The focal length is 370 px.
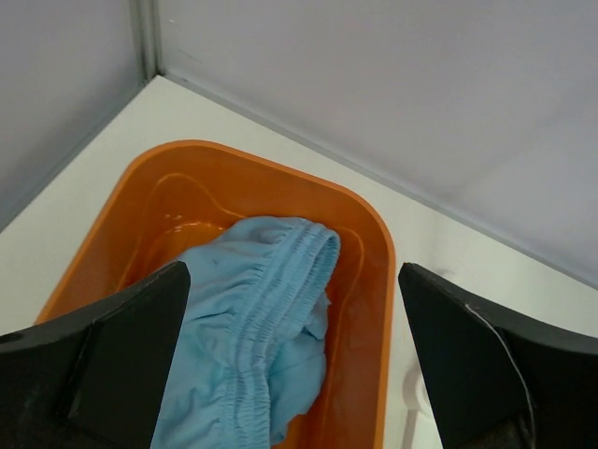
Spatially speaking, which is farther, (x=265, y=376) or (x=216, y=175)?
(x=216, y=175)

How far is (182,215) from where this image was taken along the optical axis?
45.8 centimetres

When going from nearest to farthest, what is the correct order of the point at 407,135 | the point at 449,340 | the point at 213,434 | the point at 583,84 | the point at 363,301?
1. the point at 449,340
2. the point at 213,434
3. the point at 363,301
4. the point at 583,84
5. the point at 407,135

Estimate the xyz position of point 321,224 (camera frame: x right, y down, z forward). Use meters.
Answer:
(0.025, -0.003, 0.419)

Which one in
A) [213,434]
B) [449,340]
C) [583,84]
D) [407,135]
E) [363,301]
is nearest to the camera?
[449,340]

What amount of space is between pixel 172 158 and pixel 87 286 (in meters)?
0.143

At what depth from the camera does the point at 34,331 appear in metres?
0.080

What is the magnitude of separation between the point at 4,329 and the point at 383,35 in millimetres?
557

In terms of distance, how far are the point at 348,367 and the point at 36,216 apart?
1.380 feet

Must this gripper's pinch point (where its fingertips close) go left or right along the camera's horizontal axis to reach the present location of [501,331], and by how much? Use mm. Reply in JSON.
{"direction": "right", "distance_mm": 47}

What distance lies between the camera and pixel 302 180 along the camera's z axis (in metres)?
0.386

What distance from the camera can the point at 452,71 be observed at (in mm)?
468

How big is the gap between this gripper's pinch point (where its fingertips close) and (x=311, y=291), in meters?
0.257

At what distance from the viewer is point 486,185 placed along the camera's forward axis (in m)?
0.594

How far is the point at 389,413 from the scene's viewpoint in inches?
18.00

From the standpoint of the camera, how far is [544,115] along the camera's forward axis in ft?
1.544

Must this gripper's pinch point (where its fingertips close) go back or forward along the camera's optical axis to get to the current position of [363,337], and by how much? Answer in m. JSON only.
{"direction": "forward", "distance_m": 0.217}

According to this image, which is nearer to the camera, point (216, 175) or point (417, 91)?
point (216, 175)

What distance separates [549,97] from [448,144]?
14.0 cm

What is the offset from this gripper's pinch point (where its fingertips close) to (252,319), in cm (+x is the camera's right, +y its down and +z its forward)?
(-4.6, 7.3, 21.7)

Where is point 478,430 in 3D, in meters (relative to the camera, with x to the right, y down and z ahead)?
(0.044, 0.050, 0.088)

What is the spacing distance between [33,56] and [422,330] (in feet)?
1.675

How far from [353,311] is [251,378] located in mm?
133

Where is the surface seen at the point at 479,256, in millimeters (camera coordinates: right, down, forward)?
(310, 50, 626)

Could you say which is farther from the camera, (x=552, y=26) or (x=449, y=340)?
(x=552, y=26)

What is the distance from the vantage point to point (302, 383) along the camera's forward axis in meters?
0.383

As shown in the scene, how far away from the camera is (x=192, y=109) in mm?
607
